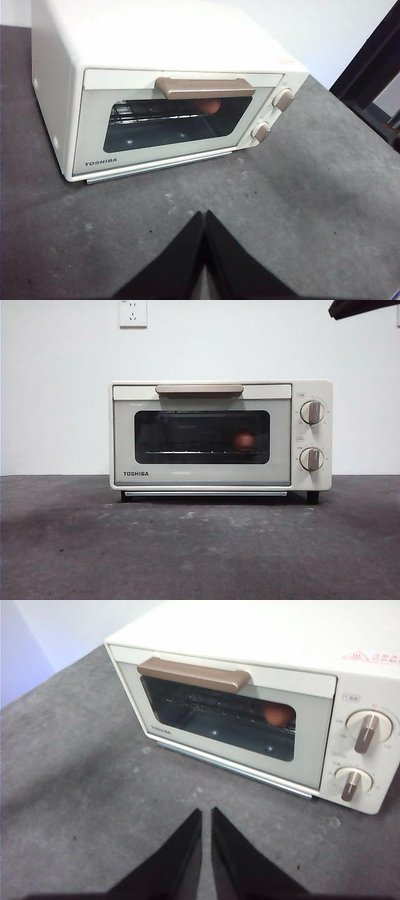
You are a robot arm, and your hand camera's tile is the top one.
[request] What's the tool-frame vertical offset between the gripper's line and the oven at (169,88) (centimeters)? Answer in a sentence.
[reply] In the wrist view, the vertical jog that puts the tool tip in line with the oven at (169,88) is 2.8 centimeters up.
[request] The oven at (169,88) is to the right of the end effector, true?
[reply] no
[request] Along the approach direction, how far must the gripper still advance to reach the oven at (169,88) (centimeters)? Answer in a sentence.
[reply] The forward distance from the fingertips along the approach axis to the oven at (169,88) is 20.1 centimeters.
